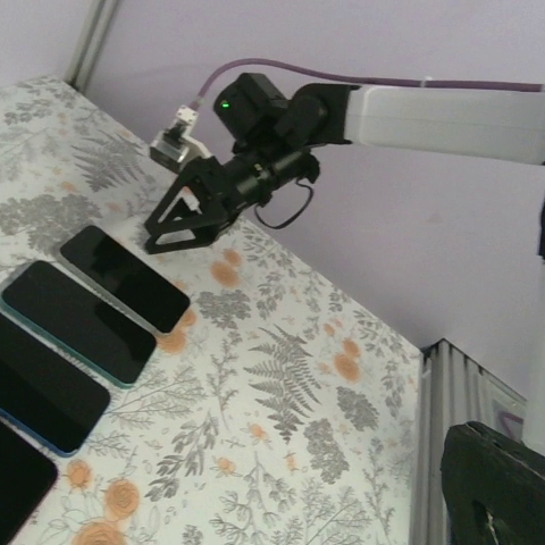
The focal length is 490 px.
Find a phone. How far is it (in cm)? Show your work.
Pixel: (66, 312)
Endpoints: (16, 278), (144, 366)
Size in pixels = sqrt((144 - 16)^2 + (366 - 278)^2) = 155 px
True size ≈ 14.5 cm
Depth = focal length * true size / size in pixels = 490 * 14.5 / 155 = 45.8 cm
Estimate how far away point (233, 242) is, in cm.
68.8
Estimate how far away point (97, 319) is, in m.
0.473
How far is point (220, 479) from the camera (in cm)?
43.3
